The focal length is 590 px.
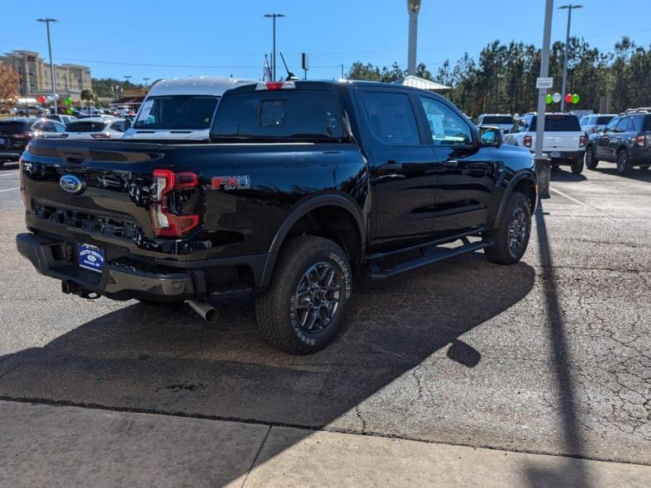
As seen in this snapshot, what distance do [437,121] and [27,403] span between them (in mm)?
4126

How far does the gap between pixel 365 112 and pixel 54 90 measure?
57.7 metres

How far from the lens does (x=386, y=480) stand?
2.80 meters

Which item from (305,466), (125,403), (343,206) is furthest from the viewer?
(343,206)

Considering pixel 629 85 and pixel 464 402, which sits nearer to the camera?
pixel 464 402

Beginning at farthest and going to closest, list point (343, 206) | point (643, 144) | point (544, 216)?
point (643, 144)
point (544, 216)
point (343, 206)

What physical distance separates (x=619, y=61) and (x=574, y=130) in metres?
49.8

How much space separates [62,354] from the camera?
415 centimetres

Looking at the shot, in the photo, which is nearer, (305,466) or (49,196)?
(305,466)

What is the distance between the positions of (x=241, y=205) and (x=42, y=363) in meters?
1.87

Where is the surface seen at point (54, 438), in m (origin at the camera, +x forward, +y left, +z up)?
(3.06, 1.43, -1.02)

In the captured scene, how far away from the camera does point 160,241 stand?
3.31 meters

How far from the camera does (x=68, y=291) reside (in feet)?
12.9

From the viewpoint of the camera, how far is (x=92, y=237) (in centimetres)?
367

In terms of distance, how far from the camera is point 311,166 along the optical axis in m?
3.99

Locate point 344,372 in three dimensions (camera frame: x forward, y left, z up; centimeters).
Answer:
(394, -12, -85)

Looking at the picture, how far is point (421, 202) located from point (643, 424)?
8.06 feet

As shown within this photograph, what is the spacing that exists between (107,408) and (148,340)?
105 centimetres

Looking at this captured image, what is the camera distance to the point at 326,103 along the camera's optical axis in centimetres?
466

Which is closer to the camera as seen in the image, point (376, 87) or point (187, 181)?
point (187, 181)

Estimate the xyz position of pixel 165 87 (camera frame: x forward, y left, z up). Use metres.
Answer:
(10.89, 3.04, 2.97)

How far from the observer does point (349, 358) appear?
4.16 m

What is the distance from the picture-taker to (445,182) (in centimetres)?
550
